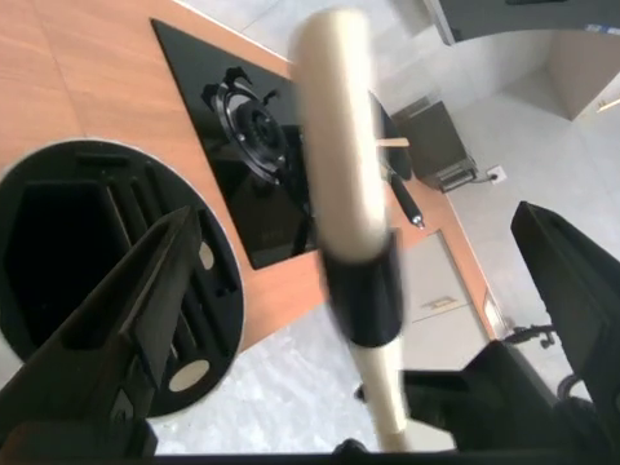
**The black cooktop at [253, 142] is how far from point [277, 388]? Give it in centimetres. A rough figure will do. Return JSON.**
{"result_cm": 132}

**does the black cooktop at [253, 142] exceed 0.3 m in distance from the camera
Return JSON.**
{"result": true}

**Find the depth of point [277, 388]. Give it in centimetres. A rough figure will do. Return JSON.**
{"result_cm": 174}

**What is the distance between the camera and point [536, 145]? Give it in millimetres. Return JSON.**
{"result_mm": 1902}

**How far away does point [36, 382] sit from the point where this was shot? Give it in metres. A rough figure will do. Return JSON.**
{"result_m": 0.07}

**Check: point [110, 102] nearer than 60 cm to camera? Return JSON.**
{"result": true}

